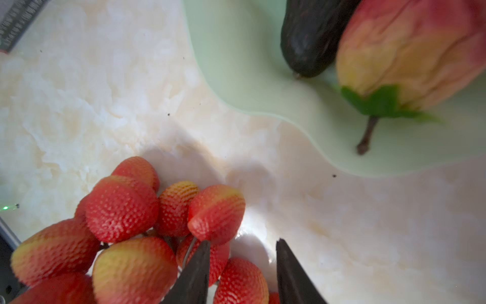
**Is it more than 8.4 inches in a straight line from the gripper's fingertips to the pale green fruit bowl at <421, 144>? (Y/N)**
N

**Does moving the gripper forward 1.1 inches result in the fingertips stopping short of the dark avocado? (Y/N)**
Y

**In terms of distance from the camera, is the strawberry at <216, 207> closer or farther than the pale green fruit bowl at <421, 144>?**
farther

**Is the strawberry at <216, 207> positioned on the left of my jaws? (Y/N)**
Y

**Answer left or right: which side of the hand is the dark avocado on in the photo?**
right

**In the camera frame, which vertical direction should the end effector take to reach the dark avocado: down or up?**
up

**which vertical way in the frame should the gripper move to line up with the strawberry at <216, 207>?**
up

